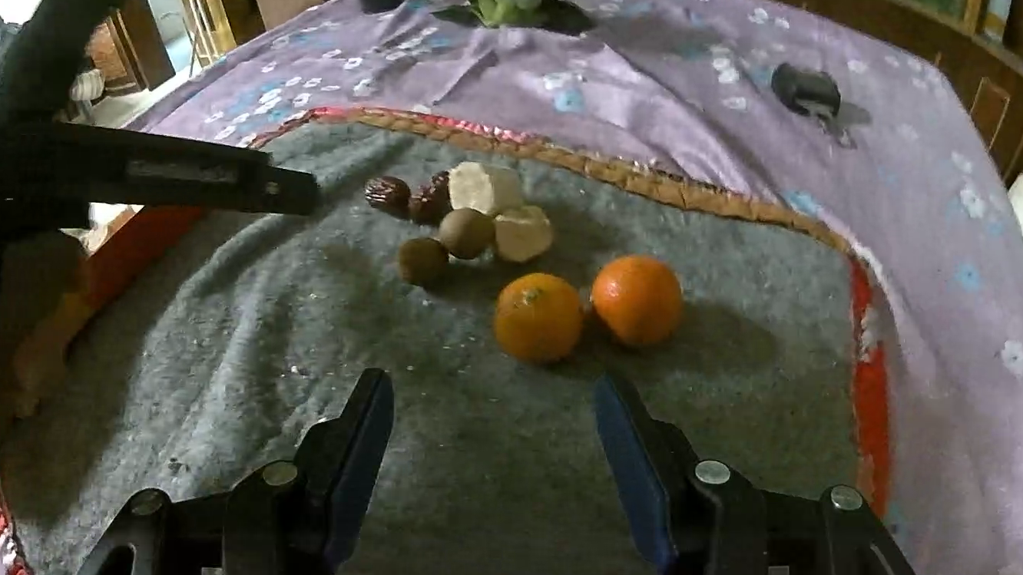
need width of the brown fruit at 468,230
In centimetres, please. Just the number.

2.4

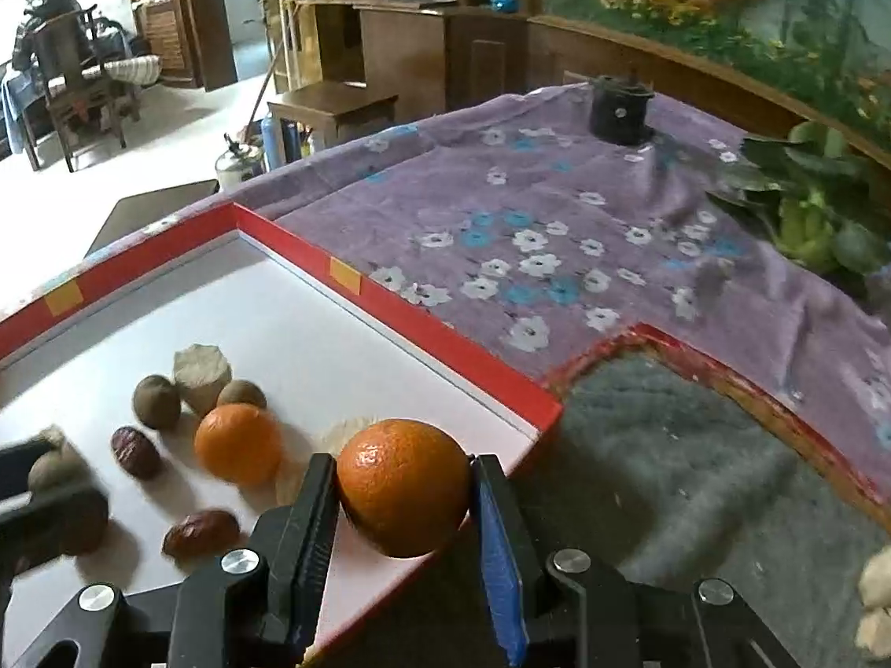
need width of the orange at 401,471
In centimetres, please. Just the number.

3.0

